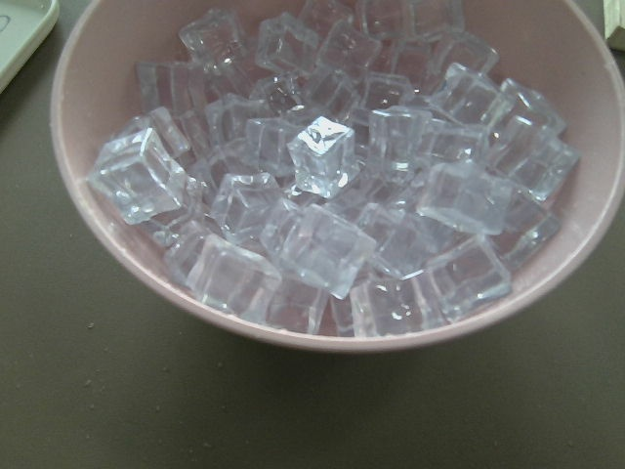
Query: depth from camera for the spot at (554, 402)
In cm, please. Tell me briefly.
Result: Roughly 20.9 cm from the viewpoint.
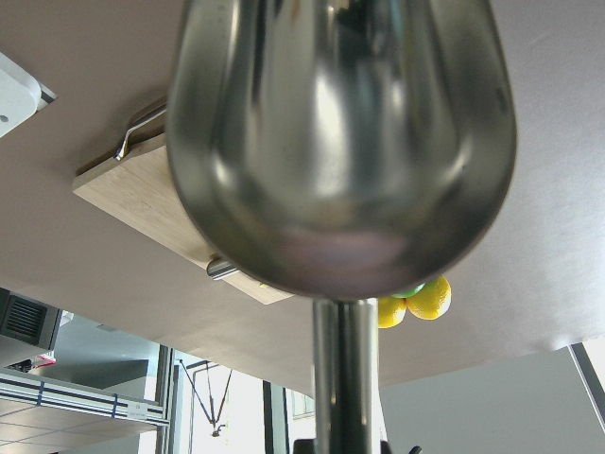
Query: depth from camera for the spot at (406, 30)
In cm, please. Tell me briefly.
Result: Roughly 10.5 cm from the viewpoint.
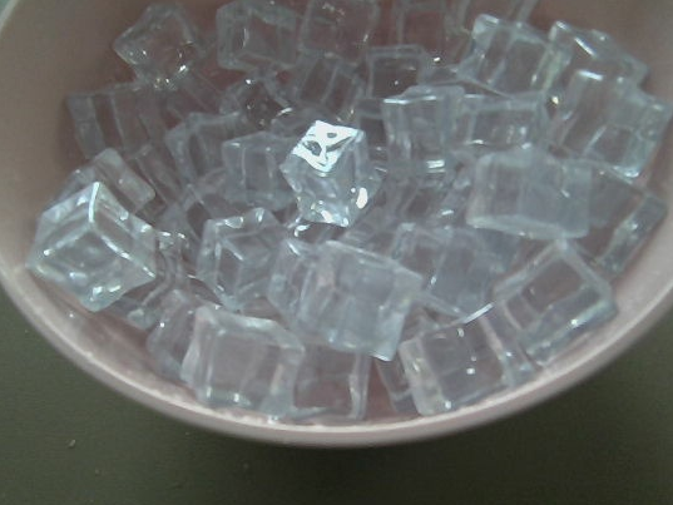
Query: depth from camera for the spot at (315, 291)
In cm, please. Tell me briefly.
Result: Roughly 15.8 cm from the viewpoint.
